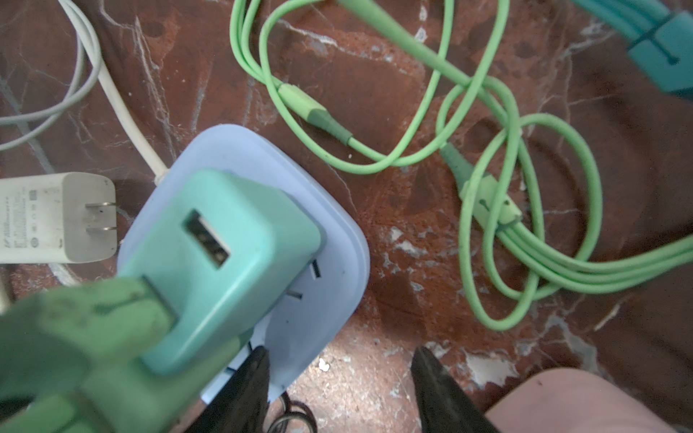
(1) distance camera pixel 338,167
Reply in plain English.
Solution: From the viewpoint of this photo, pixel 338,167 is 117 millimeters away.
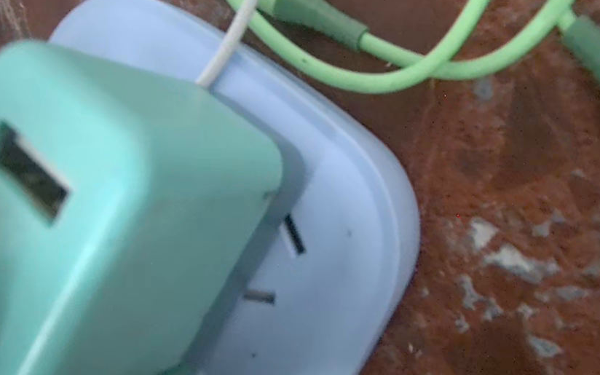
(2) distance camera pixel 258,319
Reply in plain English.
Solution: From the viewpoint of this photo, pixel 258,319 is 98 millimeters away.
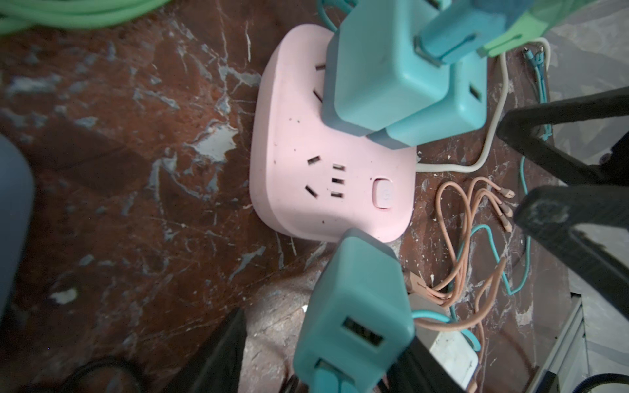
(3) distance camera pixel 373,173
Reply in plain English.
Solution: From the viewpoint of this photo, pixel 373,173 is 120 millimeters away.
